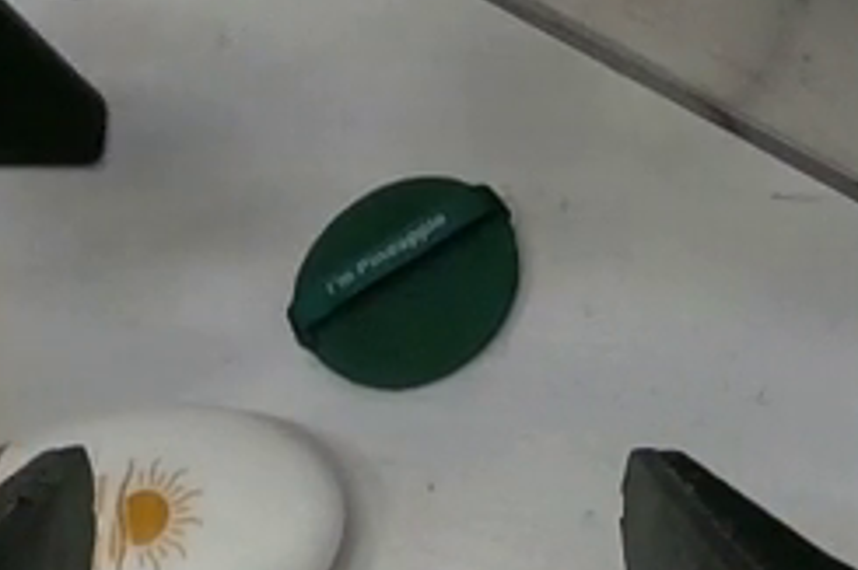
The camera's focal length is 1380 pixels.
Compute the position of the green disc relative to the camera in inches. Axis convention: x right, y down, z forward. -> 0.3, 0.1, 11.7
